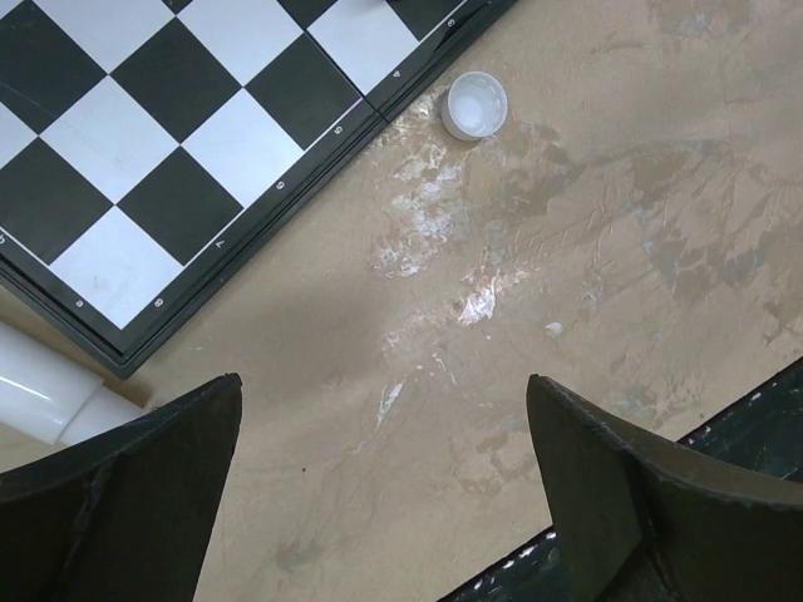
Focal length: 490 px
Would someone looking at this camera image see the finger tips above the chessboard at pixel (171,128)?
No.
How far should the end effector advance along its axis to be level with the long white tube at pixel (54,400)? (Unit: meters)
Looks like 0.02 meters.
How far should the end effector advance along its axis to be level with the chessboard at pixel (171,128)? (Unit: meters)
Looks like 0.10 meters.
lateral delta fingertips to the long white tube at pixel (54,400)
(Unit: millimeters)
My estimate is 130 millimeters to the left.
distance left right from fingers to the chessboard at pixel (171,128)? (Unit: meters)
Maybe 0.09 meters to the left.
